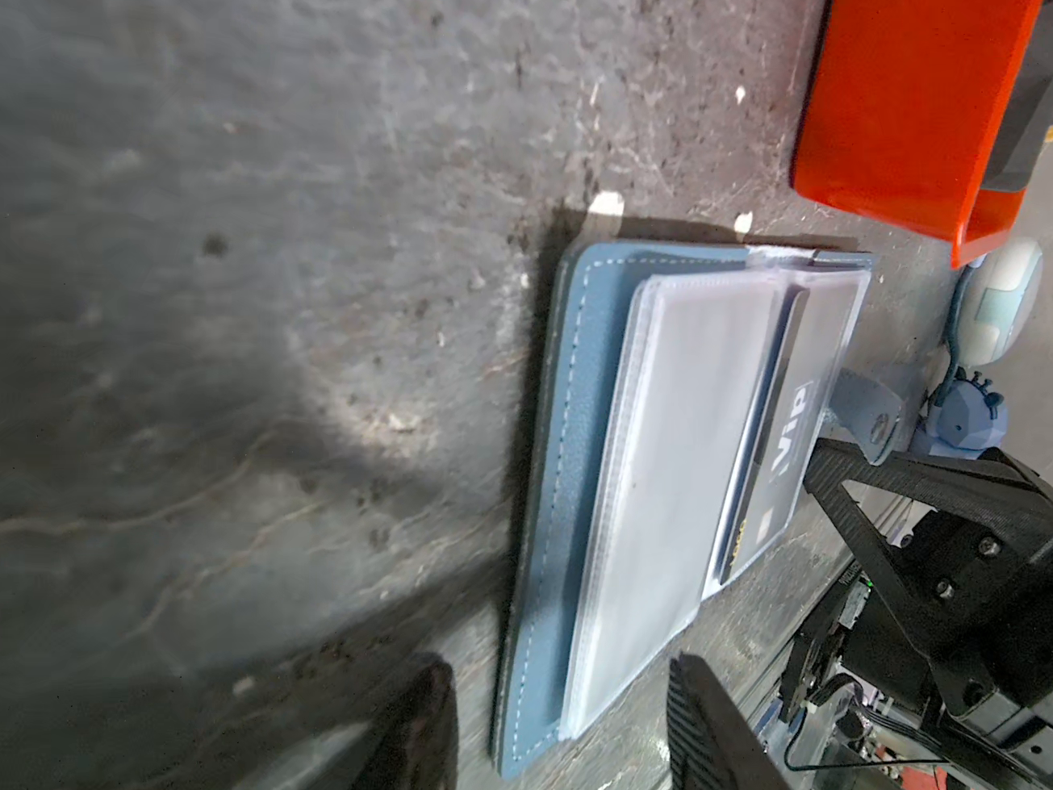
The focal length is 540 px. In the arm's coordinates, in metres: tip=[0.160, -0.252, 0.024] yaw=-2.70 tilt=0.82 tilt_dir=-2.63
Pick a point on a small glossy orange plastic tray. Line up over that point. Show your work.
Small glossy orange plastic tray: pixel (935, 0)
Spot straight below the gripper: (515, 658)
Gap right in the picture: about 0.090 m
Gap up in the picture: about 0.107 m
Picture right, in the arm's axes = (cos(yaw), sin(yaw)) = (cos(-2.70), sin(-2.70)) = (-0.904, -0.427)
Picture up, in the arm's axes = (-sin(yaw), cos(yaw)) = (0.427, -0.904)
Move = gap right * picture right + gap up * picture up = 0.090 * (-0.904, -0.427) + 0.107 * (0.427, -0.904) = (-0.036, -0.135) m
New position = tip + move = (0.160, -0.252) + (-0.036, -0.135) = (0.124, -0.387) m
Distance to move = sqrt((-0.036)^2 + (-0.135)^2) = 0.140 m
Already lined up (within 0.02 m)? 0.140 >= 0.02, so no
